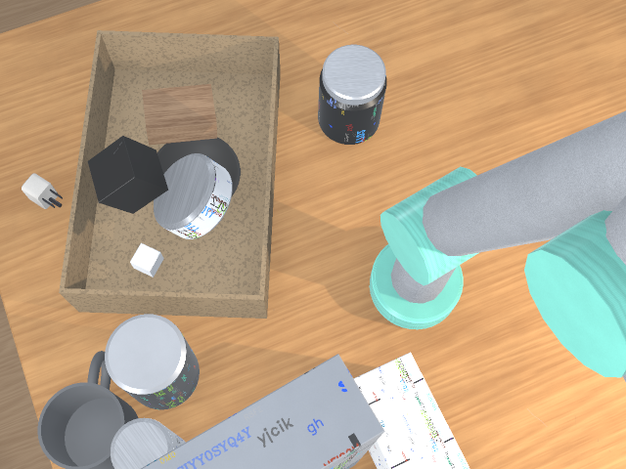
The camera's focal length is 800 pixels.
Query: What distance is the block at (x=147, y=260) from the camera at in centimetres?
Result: 85 cm
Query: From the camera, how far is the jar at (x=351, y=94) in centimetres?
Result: 83 cm
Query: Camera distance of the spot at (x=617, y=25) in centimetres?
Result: 98 cm
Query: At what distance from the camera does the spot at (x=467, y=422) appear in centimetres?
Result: 82 cm
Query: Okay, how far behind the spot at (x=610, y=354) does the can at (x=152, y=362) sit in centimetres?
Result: 34 cm
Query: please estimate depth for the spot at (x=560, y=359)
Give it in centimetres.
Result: 84 cm
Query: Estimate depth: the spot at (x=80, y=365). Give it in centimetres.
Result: 83 cm
